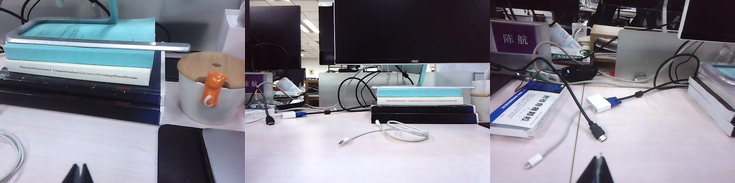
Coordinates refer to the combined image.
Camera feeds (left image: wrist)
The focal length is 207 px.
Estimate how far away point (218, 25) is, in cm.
47.5
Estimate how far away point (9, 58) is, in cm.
37.1
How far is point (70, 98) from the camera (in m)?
0.340
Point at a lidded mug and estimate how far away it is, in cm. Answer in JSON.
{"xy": [211, 87], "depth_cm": 26.1}
